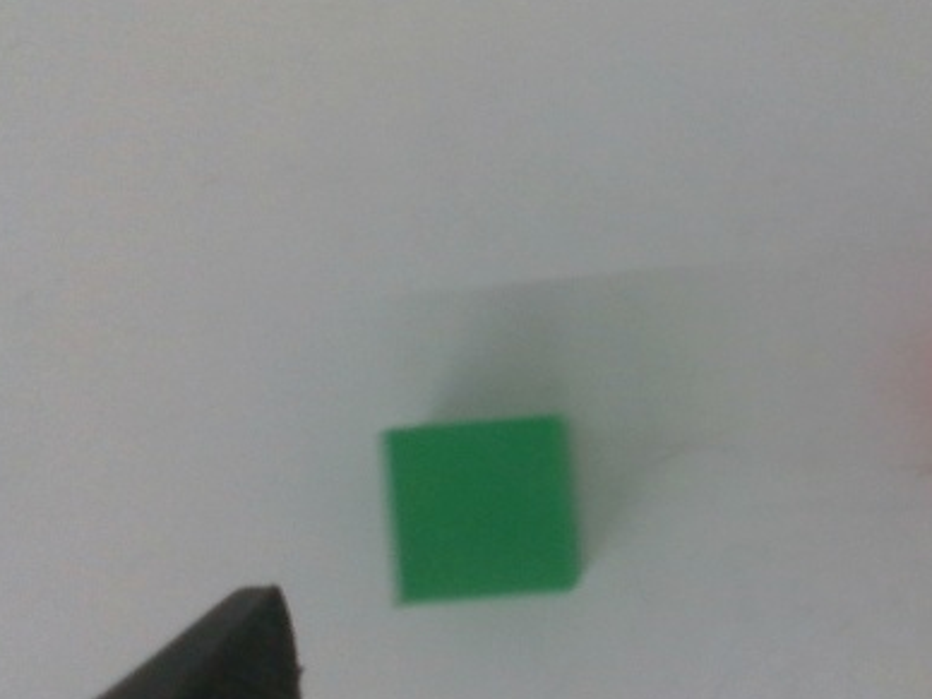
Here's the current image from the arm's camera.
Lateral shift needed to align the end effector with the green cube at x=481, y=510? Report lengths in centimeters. left by 3.9
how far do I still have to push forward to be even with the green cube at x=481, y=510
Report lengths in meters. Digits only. 0.161
